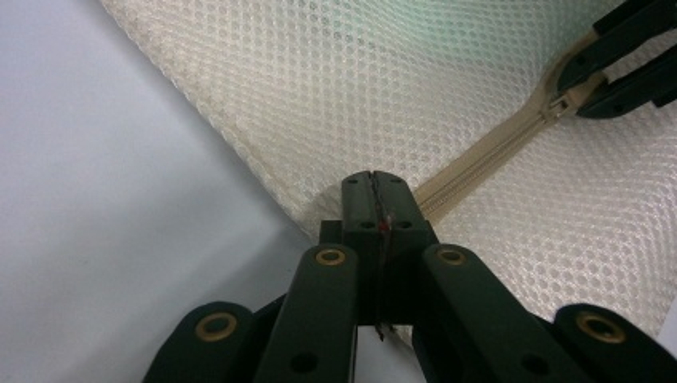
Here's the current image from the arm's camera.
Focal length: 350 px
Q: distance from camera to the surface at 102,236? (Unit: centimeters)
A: Roughly 10.1 cm.
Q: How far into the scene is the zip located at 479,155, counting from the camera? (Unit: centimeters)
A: Close to 11.8 cm.
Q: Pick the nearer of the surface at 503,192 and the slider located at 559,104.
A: The surface at 503,192 is closer to the camera.
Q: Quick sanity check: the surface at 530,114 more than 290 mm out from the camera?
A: no
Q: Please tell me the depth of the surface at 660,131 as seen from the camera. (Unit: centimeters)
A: Approximately 13.3 cm.
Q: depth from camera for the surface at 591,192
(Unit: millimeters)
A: 123 mm from the camera.
